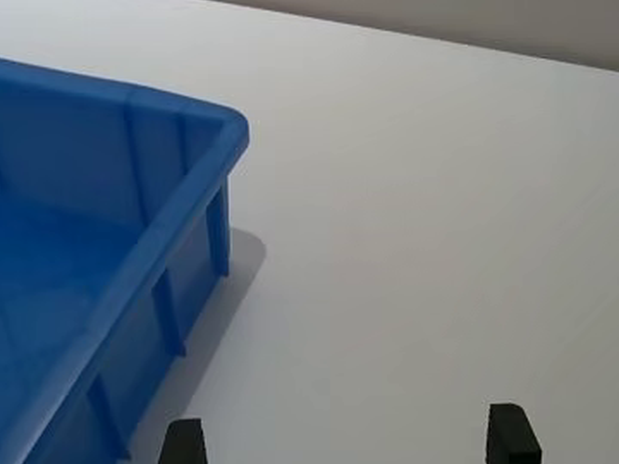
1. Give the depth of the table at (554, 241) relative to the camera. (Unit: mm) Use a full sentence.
From where the picture was taken, the table at (554, 241) is about 336 millimeters away.
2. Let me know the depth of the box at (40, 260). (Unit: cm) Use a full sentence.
From where the picture was taken, the box at (40, 260) is about 30.5 centimeters away.
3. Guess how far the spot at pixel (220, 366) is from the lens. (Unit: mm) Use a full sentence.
The estimated depth of the spot at pixel (220, 366) from the camera is 271 millimeters.
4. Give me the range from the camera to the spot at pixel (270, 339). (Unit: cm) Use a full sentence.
In this image, the depth of the spot at pixel (270, 339) is roughly 28.3 centimeters.
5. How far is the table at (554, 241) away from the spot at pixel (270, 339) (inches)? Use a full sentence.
Taking depth into account, the table at (554, 241) and the spot at pixel (270, 339) are 6.1 inches apart.
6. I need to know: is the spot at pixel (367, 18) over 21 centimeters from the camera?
Yes
